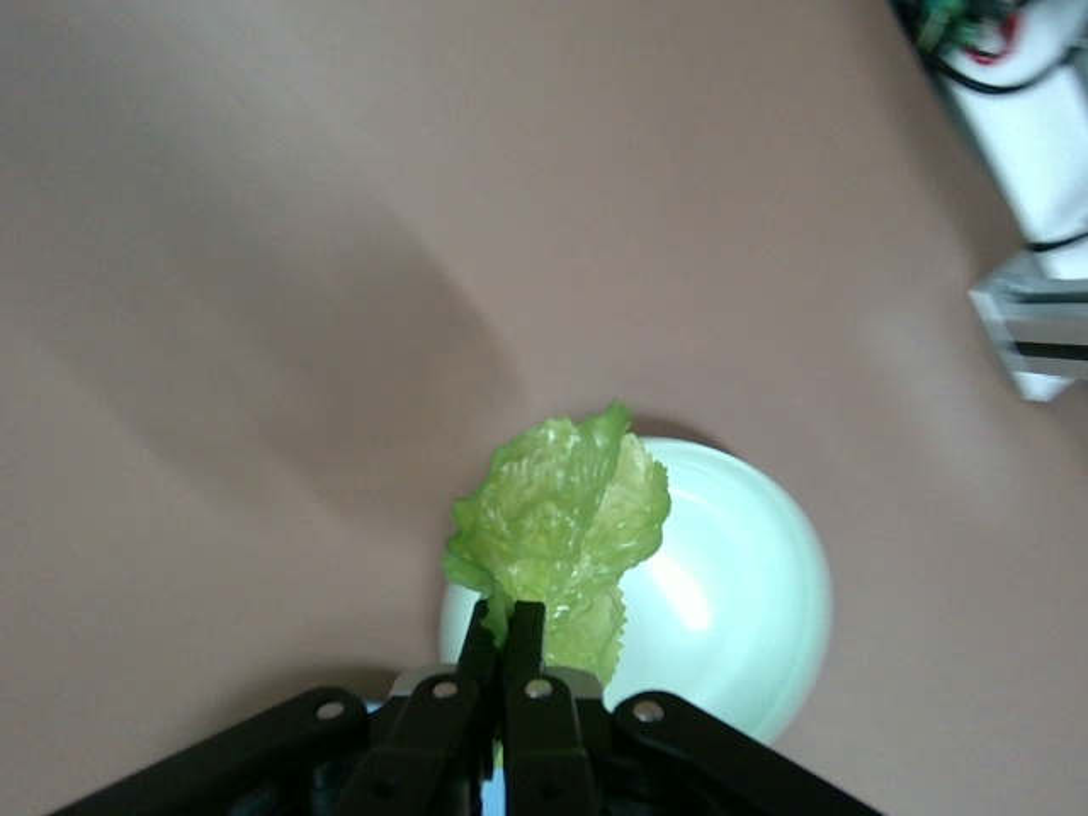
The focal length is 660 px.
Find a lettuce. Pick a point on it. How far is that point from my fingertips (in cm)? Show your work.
Where the fingertips would meet: at (508, 664), depth ≈ 16.4 cm
Lettuce: at (568, 510), depth ≈ 16.5 cm
Forward = object depth − fingertip depth = 16.5 − 16.4 = 0.1 cm
Right of the fingertips ≈ 1.5 cm
Down from the fingertips ≈ -3.8 cm
Straight-line distance = √(forward² + right² + down²) = √(0.1² + 1.5² + (-3.8)²) = 4.1 cm
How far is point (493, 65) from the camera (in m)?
0.303
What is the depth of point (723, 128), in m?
0.328
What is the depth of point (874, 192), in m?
0.348
